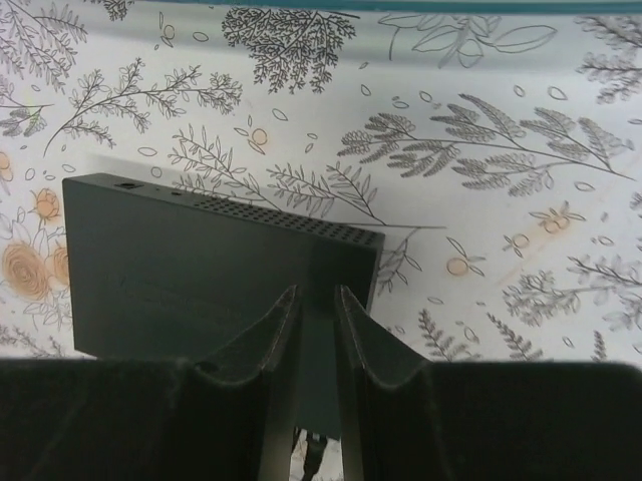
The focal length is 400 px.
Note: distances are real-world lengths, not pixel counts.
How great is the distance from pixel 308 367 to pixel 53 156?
0.185 m

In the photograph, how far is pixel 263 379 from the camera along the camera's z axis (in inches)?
2.50

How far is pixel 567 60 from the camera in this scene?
0.465ft

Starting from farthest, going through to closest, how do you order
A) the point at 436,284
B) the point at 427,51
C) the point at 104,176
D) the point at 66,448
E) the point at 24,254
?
the point at 24,254
the point at 104,176
the point at 436,284
the point at 427,51
the point at 66,448

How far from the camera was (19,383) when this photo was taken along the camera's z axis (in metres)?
0.033

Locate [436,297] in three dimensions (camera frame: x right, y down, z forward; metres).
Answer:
(0.053, 0.024, 0.180)

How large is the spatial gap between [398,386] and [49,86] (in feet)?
0.814

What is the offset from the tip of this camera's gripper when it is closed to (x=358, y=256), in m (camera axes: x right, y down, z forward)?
(0.016, -0.015, 0.010)

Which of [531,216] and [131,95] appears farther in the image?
[131,95]

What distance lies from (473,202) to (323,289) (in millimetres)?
73

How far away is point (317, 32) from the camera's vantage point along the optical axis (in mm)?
163

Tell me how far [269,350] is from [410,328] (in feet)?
0.383

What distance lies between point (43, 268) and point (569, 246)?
29.2 centimetres

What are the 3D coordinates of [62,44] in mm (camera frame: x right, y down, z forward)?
(-132, -103, 199)

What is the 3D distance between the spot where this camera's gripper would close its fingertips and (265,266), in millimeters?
34

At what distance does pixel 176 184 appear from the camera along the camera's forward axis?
0.203m

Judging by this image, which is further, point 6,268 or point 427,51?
point 6,268

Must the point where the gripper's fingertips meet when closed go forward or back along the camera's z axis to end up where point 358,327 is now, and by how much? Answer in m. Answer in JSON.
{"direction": "back", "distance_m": 0.049}

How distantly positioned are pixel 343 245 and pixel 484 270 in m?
0.064

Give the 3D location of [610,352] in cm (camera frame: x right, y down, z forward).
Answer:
(12.3, 4.6, 16.5)

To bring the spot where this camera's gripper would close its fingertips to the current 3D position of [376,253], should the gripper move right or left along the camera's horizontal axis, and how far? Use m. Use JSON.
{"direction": "right", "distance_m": 0.023}

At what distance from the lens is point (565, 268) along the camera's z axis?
6.35 inches

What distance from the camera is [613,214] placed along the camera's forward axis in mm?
151

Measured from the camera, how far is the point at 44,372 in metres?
0.033

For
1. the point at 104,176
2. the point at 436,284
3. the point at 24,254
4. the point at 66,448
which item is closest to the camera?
the point at 66,448

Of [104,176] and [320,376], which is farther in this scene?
[104,176]

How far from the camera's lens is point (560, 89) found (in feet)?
0.475
